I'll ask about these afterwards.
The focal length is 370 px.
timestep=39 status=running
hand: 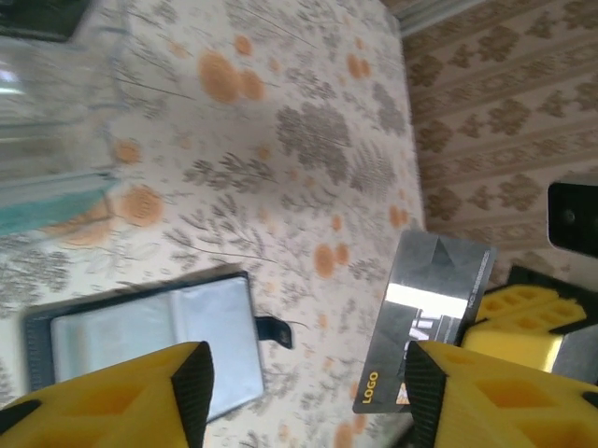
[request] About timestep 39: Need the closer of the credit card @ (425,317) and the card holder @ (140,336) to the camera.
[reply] the credit card
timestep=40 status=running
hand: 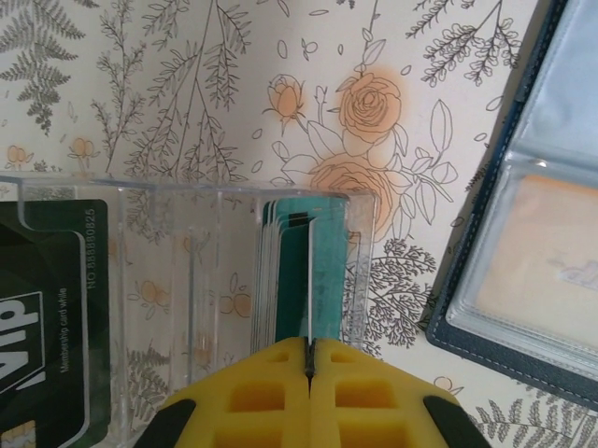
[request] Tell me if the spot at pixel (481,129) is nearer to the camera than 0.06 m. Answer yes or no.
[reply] no
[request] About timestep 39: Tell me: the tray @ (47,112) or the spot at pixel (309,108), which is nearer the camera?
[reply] the tray @ (47,112)
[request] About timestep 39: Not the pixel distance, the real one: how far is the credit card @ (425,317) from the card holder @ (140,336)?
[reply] approximately 0.175 m
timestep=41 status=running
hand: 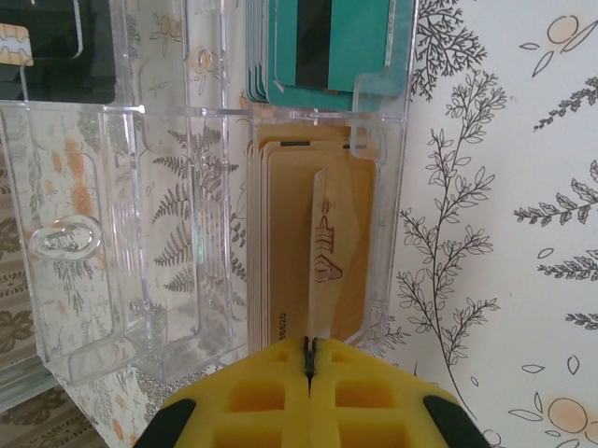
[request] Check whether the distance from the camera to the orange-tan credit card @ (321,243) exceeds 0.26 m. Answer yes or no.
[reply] no
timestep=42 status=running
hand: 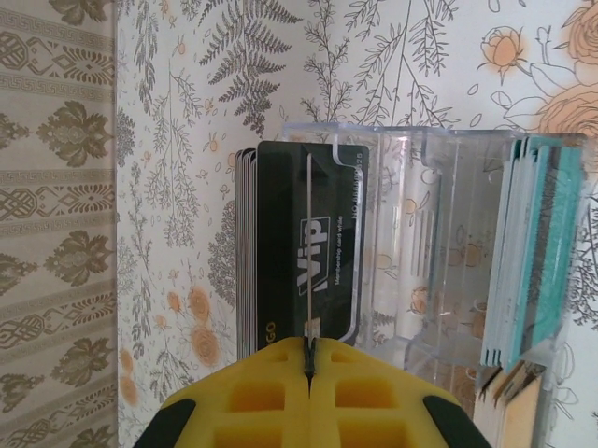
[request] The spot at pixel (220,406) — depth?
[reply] approximately 0.063 m
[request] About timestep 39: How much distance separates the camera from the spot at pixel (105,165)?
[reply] approximately 0.235 m
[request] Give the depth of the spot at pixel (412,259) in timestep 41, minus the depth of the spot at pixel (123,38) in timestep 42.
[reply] -0.204 m
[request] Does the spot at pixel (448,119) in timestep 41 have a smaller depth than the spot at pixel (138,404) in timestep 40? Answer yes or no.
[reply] yes
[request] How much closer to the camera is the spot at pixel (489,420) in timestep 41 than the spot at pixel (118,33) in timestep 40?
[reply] 0.054 m
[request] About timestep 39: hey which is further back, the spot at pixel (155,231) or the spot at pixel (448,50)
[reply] the spot at pixel (448,50)
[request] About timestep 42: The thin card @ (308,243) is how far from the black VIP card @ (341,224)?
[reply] approximately 0.017 m
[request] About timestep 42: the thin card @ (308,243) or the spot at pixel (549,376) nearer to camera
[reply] the thin card @ (308,243)
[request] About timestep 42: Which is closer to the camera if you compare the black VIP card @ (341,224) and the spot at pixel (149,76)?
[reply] the black VIP card @ (341,224)
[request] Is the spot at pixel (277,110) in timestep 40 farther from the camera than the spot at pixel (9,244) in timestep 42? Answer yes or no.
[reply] no
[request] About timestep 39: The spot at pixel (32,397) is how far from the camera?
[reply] approximately 0.065 m
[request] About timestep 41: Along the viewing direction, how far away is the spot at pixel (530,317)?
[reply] approximately 0.125 m
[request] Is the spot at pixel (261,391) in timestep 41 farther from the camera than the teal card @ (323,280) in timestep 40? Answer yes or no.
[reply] no
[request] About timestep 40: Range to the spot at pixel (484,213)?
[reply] approximately 0.138 m
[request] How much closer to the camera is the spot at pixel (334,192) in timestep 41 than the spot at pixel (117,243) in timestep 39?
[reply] 0.111 m
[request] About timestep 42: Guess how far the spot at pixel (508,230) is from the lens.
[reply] approximately 0.136 m
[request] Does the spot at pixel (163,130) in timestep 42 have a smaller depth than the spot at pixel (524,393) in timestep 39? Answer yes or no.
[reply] no
